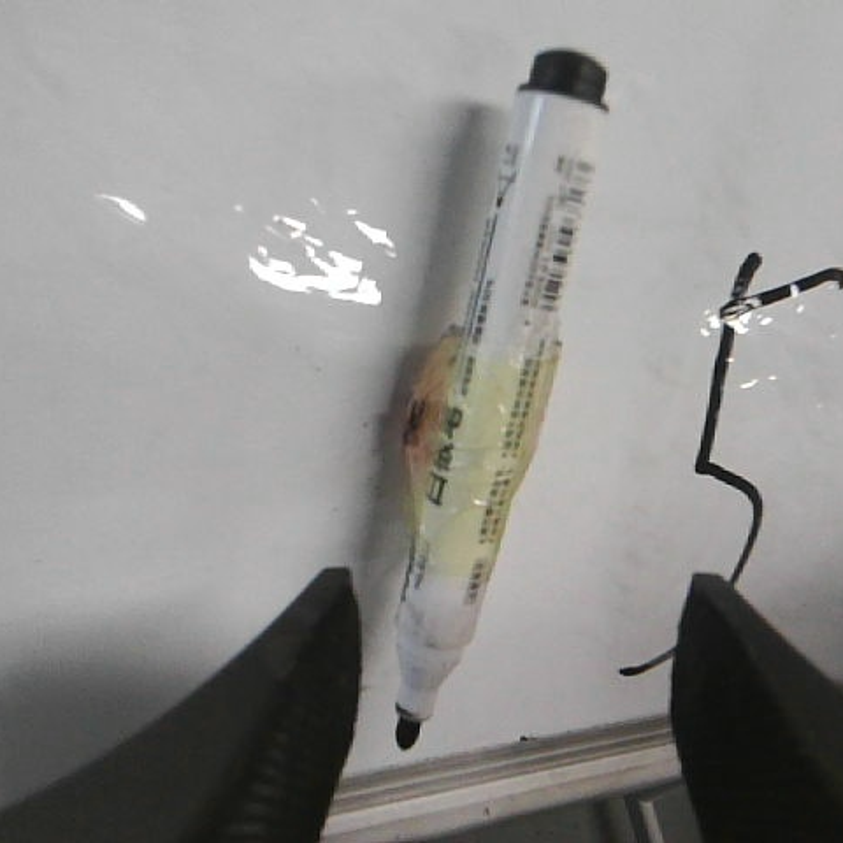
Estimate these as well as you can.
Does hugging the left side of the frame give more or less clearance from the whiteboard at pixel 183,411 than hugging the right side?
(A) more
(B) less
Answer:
(B) less
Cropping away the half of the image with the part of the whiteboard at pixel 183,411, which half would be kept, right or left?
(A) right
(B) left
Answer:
(A) right
